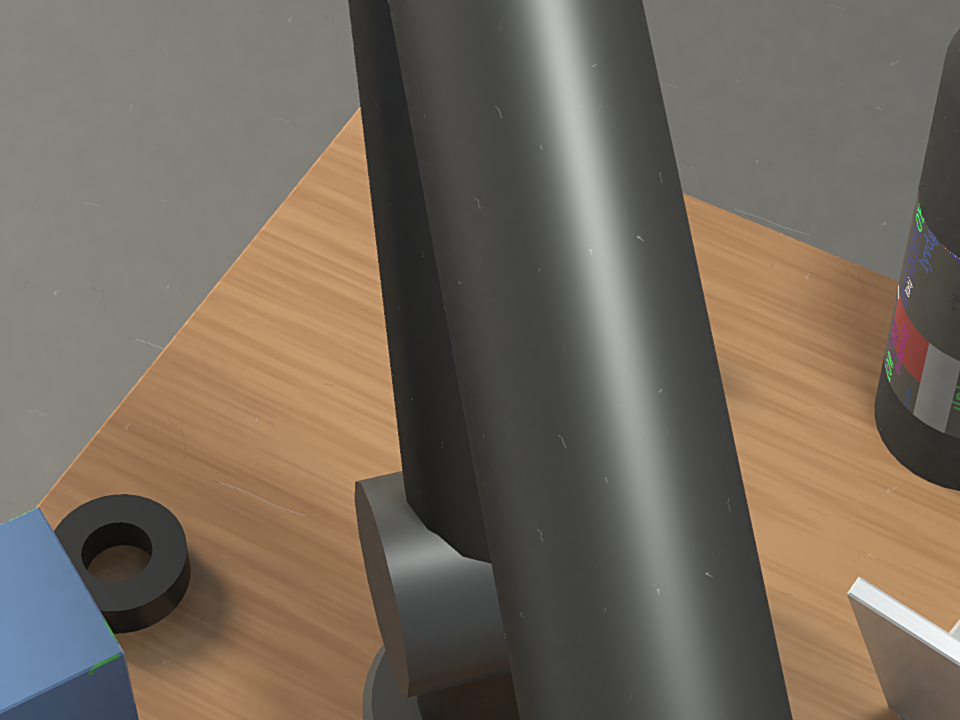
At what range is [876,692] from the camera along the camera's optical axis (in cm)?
112.0

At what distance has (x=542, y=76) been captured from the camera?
631 millimetres

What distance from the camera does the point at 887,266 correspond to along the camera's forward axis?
227.4 centimetres

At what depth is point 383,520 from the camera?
3.137 feet

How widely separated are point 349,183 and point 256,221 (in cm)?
101.3

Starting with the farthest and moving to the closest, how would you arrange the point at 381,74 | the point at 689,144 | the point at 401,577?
the point at 689,144
the point at 401,577
the point at 381,74

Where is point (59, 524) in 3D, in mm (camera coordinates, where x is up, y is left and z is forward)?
(-75, 190, 1152)

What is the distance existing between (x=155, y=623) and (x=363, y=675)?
0.098m

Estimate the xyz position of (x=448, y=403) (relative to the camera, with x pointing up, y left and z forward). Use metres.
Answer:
(-0.015, 0.011, 0.906)

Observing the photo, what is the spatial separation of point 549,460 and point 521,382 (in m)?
0.021

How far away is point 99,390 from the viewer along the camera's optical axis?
2.189 metres

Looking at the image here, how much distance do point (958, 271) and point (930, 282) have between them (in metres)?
0.023

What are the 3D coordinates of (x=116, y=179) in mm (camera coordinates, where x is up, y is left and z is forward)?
(166, 334, 2338)

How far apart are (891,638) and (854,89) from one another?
1509mm

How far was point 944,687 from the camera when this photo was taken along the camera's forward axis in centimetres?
97.4

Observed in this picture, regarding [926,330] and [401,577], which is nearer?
[401,577]

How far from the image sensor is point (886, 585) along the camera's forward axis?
115.4 centimetres

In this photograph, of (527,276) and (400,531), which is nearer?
(527,276)

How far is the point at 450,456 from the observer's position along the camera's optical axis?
0.922 metres

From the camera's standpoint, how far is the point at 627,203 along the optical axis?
62.7cm

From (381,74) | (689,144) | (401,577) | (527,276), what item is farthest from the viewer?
(689,144)

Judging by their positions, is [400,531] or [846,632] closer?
[400,531]

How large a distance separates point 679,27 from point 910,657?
155.5cm
